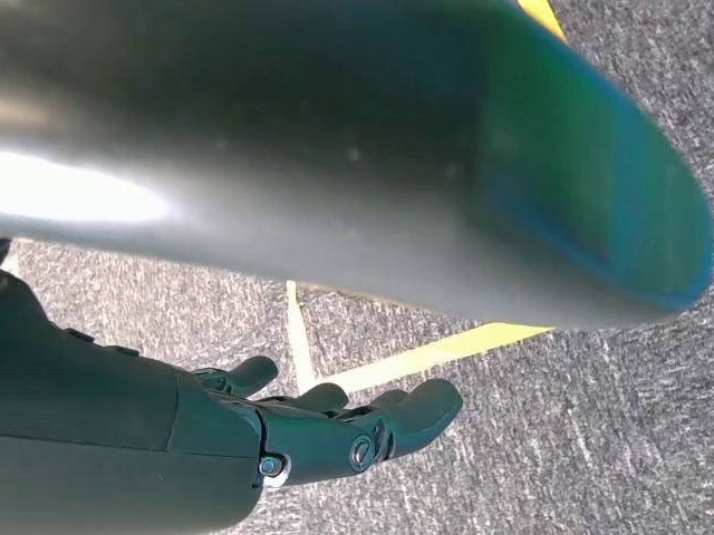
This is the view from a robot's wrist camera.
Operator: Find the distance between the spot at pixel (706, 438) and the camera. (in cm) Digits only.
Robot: 25.1
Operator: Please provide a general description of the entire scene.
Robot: A dark robotic hand reaches in from the lower left above a speckled grey, carpet-like surface marked with yellow lines. A large, blurred, rounded object with a shiny grey body and a green and blue tip fills much of the upper part of the view.
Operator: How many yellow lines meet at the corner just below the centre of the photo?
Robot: Two yellow lines.
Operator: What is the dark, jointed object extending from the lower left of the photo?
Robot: It is a robotic hand with several fingers.
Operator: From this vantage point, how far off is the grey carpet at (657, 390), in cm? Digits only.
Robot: 26.3
